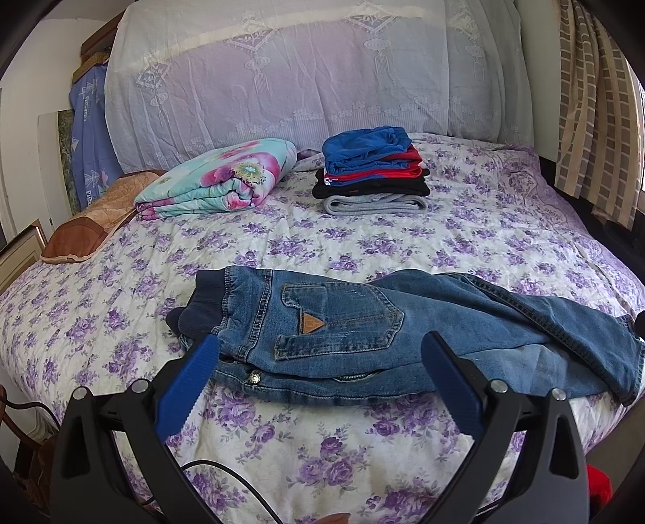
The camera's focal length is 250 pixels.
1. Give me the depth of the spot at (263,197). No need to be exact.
around 58 centimetres
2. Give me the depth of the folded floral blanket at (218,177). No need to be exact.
around 55 centimetres
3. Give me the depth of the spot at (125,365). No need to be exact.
around 20 centimetres
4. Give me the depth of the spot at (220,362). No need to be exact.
around 20 centimetres
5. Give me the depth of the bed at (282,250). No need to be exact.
around 42 centimetres
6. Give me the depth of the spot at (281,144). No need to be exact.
around 80 centimetres
